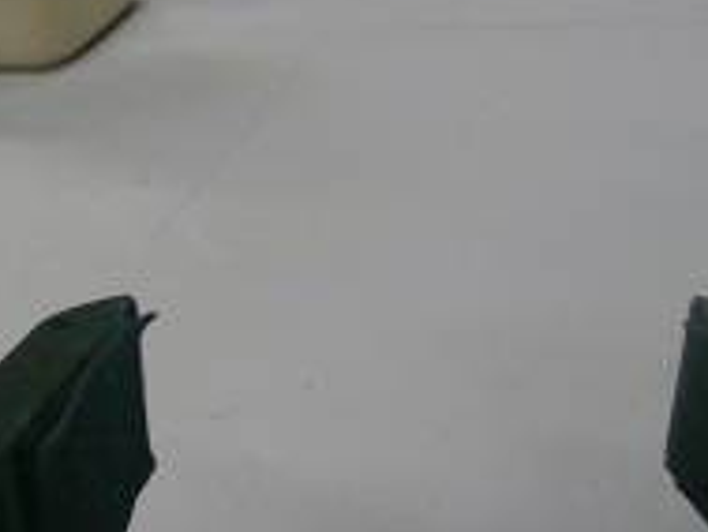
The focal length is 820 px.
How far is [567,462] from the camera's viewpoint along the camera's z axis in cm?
16.4

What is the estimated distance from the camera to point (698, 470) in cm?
9.3

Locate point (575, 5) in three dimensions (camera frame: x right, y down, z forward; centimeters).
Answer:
(8.0, -9.4, 30.4)

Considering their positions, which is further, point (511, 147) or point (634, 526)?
point (511, 147)

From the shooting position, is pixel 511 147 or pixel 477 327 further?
pixel 511 147

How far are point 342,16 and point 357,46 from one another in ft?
0.097

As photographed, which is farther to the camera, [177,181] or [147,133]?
[147,133]

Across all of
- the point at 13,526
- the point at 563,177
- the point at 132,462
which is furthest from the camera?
the point at 563,177

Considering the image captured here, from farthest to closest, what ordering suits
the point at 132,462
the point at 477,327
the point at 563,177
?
the point at 563,177, the point at 477,327, the point at 132,462

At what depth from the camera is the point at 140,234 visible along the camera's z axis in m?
0.258

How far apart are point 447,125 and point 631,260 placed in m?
0.085

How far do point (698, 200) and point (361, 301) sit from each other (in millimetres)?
91

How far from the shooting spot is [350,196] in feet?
0.812

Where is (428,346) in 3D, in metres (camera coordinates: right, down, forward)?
(0.018, 0.020, 0.195)

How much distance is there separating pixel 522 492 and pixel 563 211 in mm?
88

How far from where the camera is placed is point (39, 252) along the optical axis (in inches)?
10.33

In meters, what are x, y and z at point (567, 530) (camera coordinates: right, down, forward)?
(0.041, 0.051, 0.152)

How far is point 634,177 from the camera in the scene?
0.225 meters

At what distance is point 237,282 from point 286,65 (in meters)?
0.123

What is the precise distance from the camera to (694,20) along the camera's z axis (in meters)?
0.278

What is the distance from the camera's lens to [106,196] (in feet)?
0.917

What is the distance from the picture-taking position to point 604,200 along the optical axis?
221 millimetres

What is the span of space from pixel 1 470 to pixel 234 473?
11.8 cm
